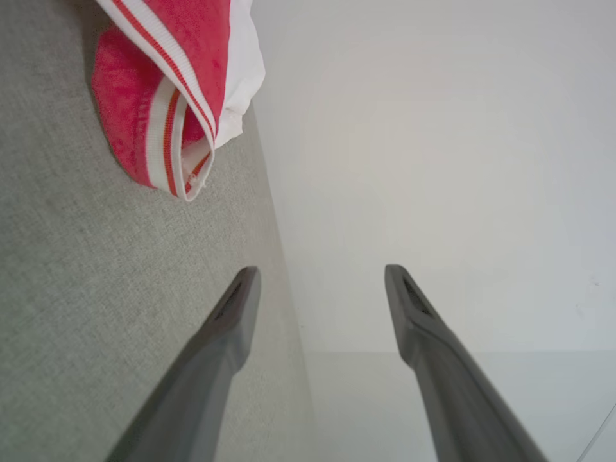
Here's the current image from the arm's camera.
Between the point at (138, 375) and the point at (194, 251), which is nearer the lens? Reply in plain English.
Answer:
In the comparison between the point at (194, 251) and the point at (138, 375), the closer to the camera is the point at (138, 375).
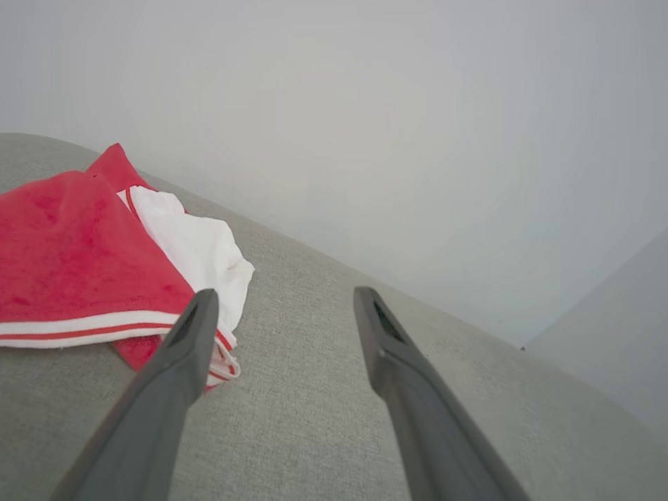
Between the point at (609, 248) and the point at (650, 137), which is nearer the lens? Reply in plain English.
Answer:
In the comparison between the point at (650, 137) and the point at (609, 248), the closer to the camera is the point at (650, 137).
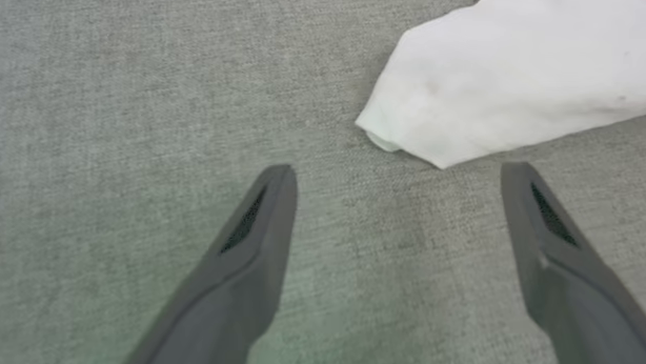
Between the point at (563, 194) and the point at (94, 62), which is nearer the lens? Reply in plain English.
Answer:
In the comparison between the point at (94, 62) and the point at (563, 194), the closer to the camera is the point at (563, 194).
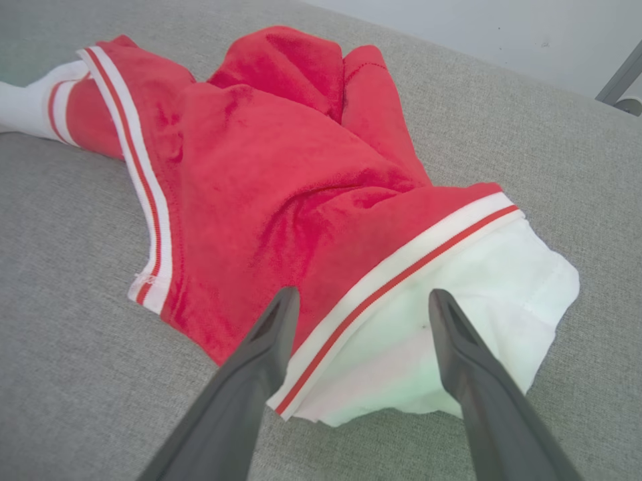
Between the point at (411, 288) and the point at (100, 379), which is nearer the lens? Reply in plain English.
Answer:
In the comparison between the point at (100, 379) and the point at (411, 288), the closer to the camera is the point at (411, 288).
